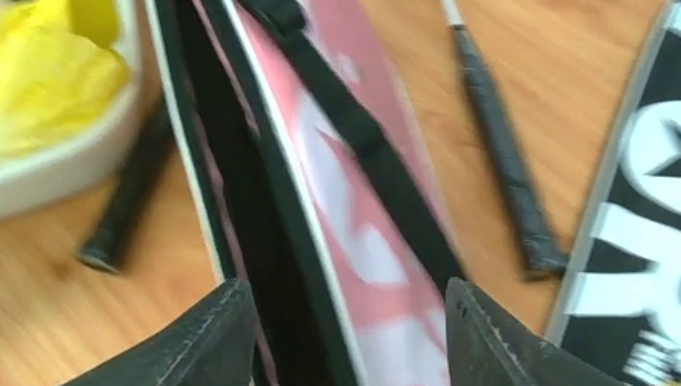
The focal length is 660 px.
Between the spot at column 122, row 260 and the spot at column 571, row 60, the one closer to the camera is the spot at column 122, row 260.
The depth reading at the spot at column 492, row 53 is 0.51m.
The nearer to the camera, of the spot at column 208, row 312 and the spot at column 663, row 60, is the spot at column 208, row 312.
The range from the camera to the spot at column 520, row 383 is 0.08m.
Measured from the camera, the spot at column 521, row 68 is 0.50m away.
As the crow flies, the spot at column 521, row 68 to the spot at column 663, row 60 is 0.10m.
